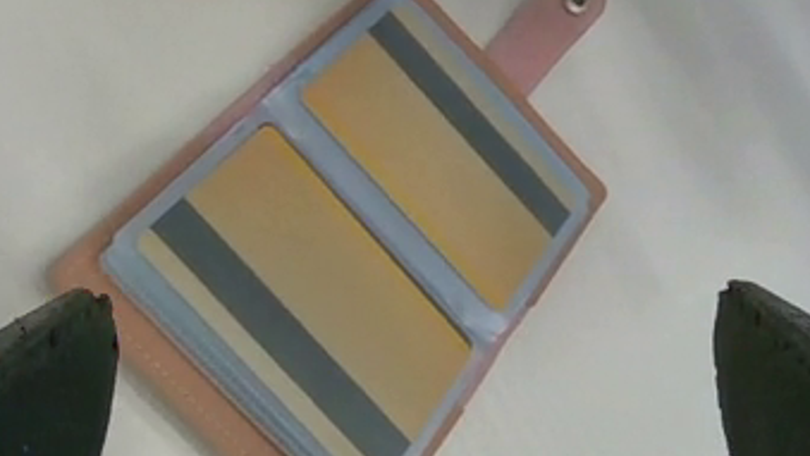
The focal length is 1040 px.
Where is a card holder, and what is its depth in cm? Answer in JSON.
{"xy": [335, 251], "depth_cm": 27.3}
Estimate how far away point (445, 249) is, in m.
0.29
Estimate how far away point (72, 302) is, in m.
0.13
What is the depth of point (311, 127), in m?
0.28
